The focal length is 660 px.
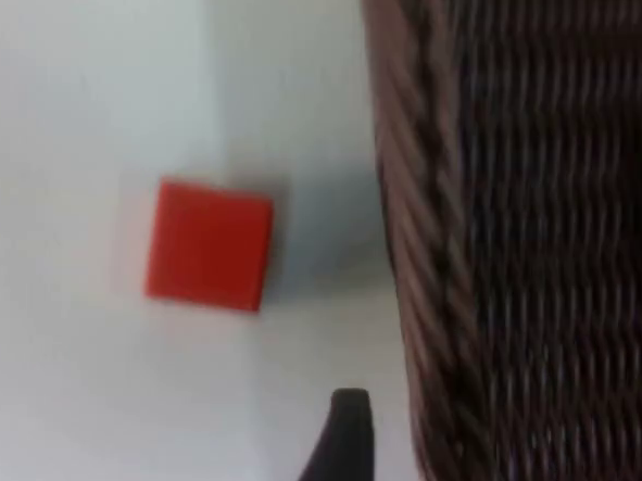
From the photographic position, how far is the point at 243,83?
207 millimetres

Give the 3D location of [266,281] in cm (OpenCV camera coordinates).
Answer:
(-1.7, 1.3, 20.4)

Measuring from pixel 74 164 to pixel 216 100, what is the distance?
46 mm

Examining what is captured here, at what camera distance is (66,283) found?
0.19 m

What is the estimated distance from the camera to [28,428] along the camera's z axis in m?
0.18

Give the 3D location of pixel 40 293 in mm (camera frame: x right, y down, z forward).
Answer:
(-78, 15, 186)

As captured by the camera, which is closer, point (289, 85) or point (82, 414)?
point (82, 414)

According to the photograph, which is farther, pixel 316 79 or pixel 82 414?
pixel 316 79

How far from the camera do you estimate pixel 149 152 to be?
19.7cm

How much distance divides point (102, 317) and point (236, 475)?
0.198ft

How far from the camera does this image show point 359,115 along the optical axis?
0.22 m

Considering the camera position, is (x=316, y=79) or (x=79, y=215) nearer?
(x=79, y=215)

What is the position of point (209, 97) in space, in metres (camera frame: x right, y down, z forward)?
(-0.034, -0.044, 0.203)

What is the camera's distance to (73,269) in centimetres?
18.9

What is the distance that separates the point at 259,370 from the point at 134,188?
6.6cm

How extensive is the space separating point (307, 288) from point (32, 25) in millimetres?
110

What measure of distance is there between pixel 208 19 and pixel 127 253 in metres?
0.07

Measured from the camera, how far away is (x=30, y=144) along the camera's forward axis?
0.619 feet

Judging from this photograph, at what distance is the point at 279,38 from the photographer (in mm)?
211

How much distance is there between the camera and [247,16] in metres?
0.21
